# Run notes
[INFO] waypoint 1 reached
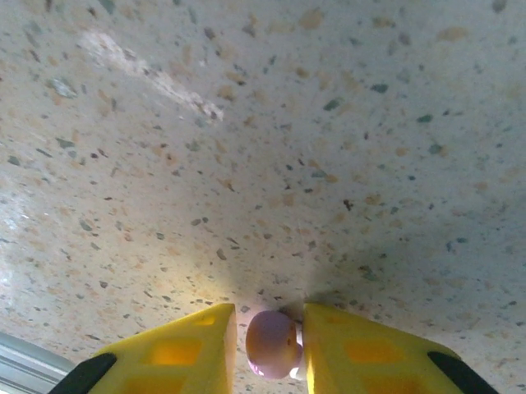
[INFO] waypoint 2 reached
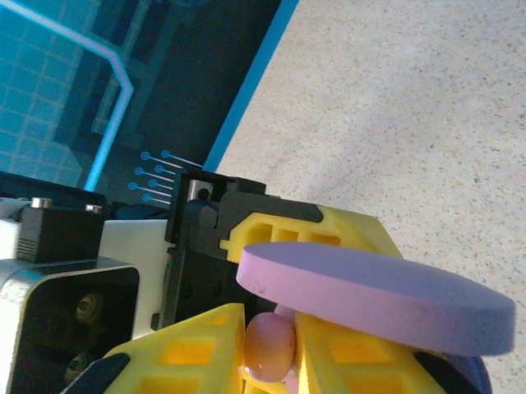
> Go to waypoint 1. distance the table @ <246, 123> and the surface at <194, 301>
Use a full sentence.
Between the table @ <246, 123> and the surface at <194, 301>, the distance is 6.2 centimetres.
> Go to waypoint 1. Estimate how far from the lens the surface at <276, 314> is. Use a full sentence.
From where the picture was taken, the surface at <276, 314> is about 9.1 centimetres away.
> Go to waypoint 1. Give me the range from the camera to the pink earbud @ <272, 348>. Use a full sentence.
The depth at the pink earbud @ <272, 348> is 8.7 centimetres.
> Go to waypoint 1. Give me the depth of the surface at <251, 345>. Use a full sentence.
The depth at the surface at <251, 345> is 9.0 centimetres.
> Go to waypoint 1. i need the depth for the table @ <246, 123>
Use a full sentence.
From the lens, the table @ <246, 123> is about 6.3 centimetres away.
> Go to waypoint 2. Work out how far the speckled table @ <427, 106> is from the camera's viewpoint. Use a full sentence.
The camera is separated from the speckled table @ <427, 106> by 38.8 centimetres.
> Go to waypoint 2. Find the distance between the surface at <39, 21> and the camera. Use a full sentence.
Along the camera's viewing axis, the surface at <39, 21> is 50.2 centimetres out.
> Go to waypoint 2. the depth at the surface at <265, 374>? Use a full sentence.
Relative to the camera, the surface at <265, 374> sits at a depth of 8.1 centimetres.
